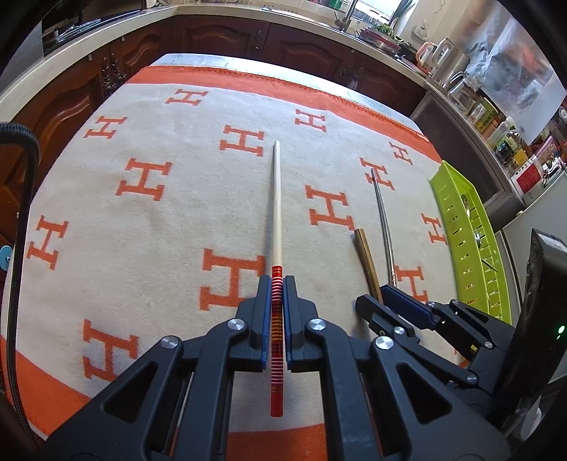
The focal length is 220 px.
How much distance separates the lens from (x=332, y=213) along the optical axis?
0.203 metres

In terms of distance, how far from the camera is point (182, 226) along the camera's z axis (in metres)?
0.155

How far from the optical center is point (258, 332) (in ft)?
0.251

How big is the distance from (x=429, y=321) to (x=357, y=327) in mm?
59

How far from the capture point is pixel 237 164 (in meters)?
0.202

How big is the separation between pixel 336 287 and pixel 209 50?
0.880m

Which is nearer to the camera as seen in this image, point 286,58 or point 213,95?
point 213,95

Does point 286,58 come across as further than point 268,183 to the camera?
Yes

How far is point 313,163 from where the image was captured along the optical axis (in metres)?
0.234

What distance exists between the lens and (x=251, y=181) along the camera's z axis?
0.643 feet

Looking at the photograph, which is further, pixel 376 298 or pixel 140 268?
pixel 376 298

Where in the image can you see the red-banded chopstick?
[277,227]

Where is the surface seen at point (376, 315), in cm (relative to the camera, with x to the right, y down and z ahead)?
(7.1, 6.7, 13.4)

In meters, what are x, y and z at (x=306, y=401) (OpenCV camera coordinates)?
(0.019, 0.124, 0.111)

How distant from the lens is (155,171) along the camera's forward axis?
172 mm

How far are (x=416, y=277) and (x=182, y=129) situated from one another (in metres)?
0.301

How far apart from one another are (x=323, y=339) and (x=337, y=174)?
0.197 meters

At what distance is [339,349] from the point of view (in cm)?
6.5
